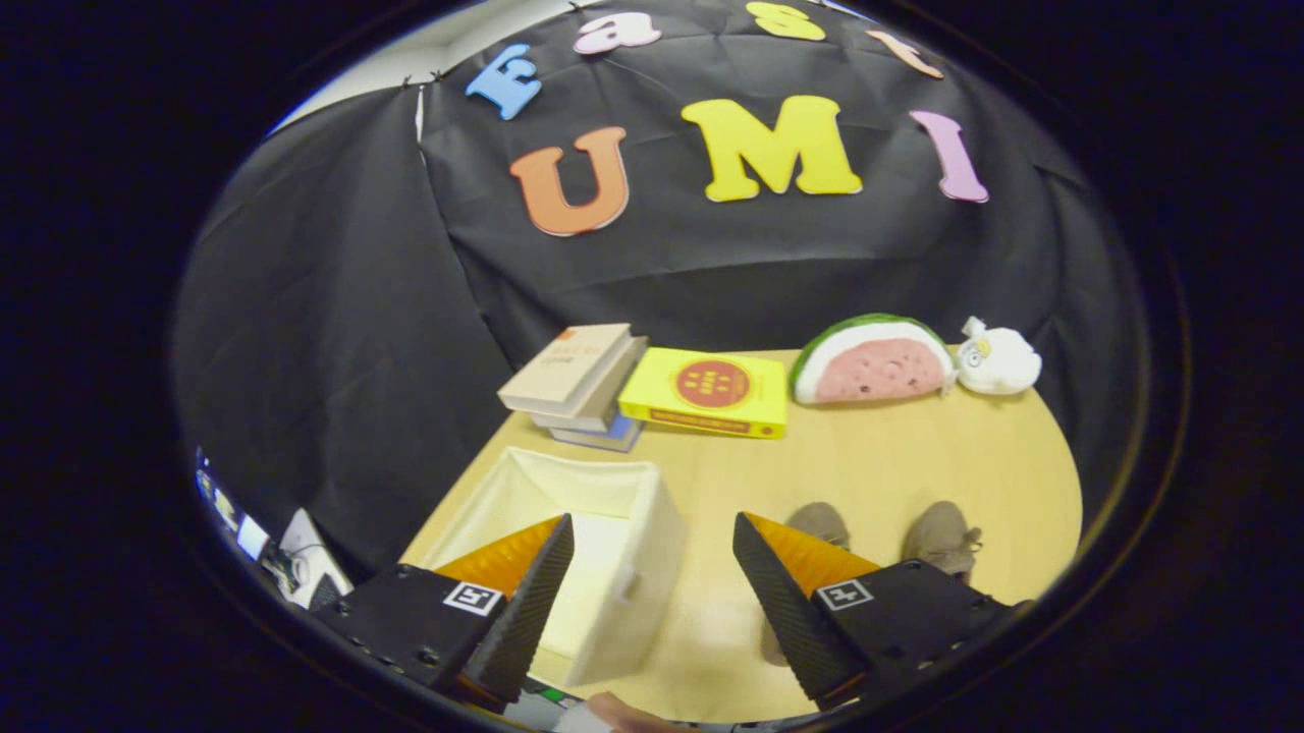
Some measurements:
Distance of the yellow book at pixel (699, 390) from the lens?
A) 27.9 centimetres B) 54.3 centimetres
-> B) 54.3 centimetres
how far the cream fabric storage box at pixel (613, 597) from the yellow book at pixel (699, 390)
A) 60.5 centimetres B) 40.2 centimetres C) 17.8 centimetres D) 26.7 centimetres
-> B) 40.2 centimetres
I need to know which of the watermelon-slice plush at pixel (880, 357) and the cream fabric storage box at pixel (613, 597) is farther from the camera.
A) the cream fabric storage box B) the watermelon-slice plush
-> B) the watermelon-slice plush
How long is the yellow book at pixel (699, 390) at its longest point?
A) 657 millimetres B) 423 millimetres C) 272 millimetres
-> C) 272 millimetres
